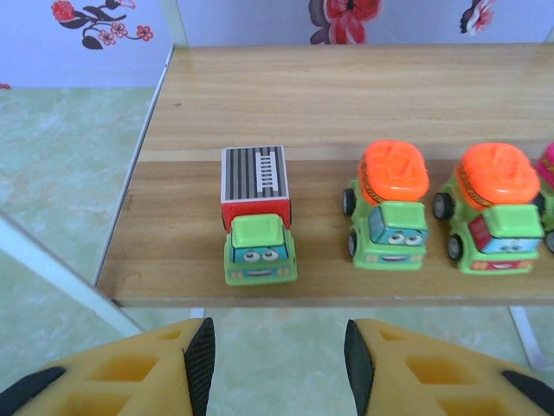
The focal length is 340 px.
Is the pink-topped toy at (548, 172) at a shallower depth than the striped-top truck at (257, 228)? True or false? false
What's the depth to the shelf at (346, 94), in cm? 22.0 cm
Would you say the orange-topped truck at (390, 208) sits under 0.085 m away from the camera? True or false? false
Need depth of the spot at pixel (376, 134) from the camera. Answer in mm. 199 mm
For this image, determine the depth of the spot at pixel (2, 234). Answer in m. 0.093 m
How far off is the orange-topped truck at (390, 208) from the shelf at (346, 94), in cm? 11.5 cm
